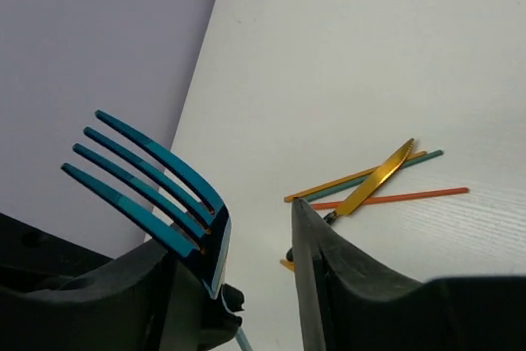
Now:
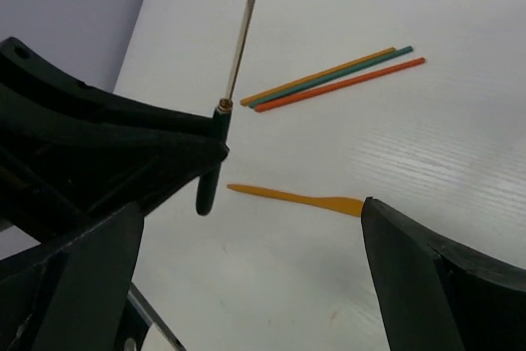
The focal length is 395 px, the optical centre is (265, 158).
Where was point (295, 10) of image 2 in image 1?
[329, 114]
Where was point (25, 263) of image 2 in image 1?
on the gripper
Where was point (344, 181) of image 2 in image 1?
hidden
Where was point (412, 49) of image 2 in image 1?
[441, 152]
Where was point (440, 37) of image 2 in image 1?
[468, 143]
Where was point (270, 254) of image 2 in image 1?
hidden
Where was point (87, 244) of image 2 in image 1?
on the gripper
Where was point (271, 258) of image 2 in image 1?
out of view
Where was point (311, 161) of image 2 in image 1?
hidden
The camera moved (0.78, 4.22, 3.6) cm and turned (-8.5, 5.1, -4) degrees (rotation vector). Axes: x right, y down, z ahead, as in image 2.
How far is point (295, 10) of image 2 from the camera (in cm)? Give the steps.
Same point in image 1: (329, 114)
Lens distortion: small
With the camera's turn undone = (329, 114) rotated by (8.5, -5.1, 4) degrees = (300, 58)
Shift in y = 58 − 10 = 48 px
Pixels from centre = 58 − 158 = -100 px
Depth = (focal length × move down − pixels from centre × move ahead) ÷ shift = (395 × 4.22 − (-100) × 3.6) ÷ 48 = (1666.9 − (-360)) ÷ 48 = 2026.9 ÷ 48 = 42.2 cm
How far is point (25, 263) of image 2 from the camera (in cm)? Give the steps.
Same point in image 1: it moves with the camera, so can't triangulate
Depth ≈ 8.7 cm
